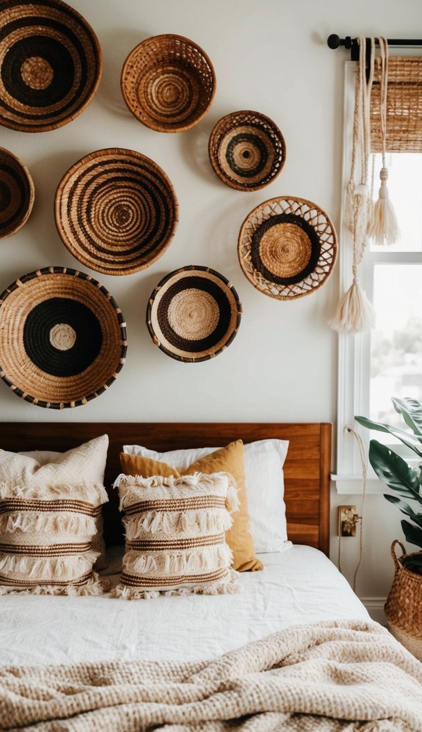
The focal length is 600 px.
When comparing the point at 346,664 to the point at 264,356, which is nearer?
the point at 346,664

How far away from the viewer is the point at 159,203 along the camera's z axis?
2397mm

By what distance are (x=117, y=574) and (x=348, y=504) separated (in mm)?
1009

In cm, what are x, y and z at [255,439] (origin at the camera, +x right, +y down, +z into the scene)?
(18, 30, 244)

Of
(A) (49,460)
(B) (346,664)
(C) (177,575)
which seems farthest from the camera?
(A) (49,460)

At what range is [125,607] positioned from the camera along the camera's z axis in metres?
1.83

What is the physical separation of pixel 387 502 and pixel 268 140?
61.6 inches

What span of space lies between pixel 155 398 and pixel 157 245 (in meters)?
0.62

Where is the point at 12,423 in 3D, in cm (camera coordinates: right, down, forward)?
(-81, 23, 245)

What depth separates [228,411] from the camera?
2484mm

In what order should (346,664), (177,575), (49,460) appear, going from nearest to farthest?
(346,664) → (177,575) → (49,460)

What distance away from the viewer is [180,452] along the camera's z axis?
2.30 m

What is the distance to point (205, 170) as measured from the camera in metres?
2.41

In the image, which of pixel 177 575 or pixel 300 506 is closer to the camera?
pixel 177 575

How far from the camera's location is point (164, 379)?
8.10 feet

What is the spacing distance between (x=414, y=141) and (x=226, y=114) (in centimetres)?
77

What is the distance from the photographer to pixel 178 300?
2.40 meters

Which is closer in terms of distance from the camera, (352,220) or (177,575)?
(177,575)

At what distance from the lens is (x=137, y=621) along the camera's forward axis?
1737 mm

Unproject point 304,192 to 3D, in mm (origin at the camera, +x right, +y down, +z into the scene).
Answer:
(383, -708, 2436)

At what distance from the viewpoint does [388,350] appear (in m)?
2.55

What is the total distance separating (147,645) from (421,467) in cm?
114

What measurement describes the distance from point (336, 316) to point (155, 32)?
134cm
